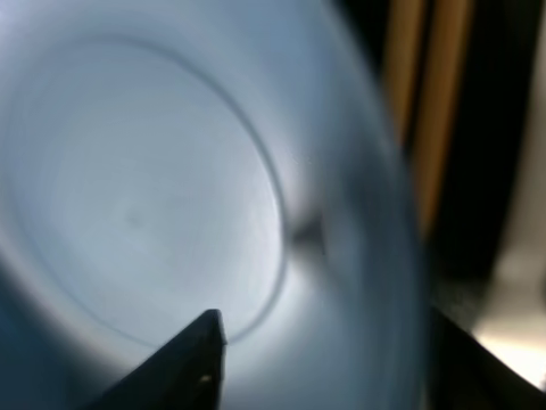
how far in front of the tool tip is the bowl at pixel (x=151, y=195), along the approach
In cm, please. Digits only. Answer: 4.3
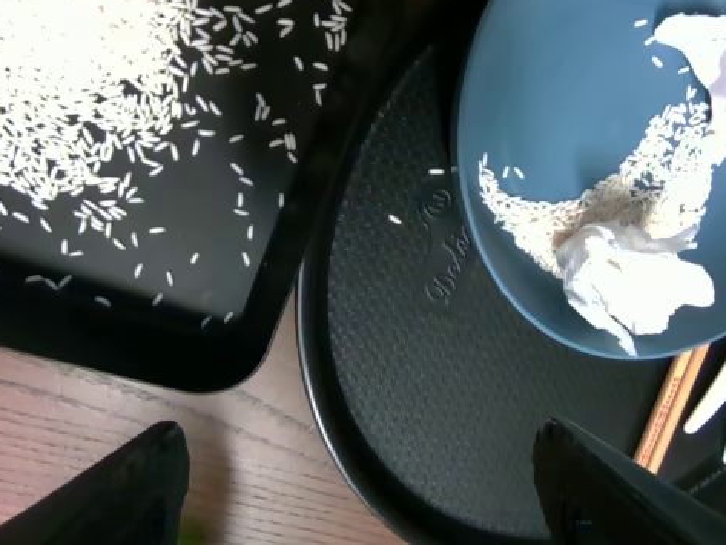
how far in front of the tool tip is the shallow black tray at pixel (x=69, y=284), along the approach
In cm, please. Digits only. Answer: 11.3
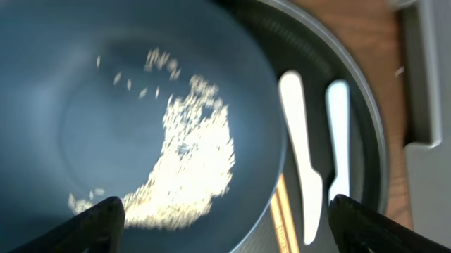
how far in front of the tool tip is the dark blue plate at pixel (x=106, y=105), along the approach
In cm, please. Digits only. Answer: 9.1
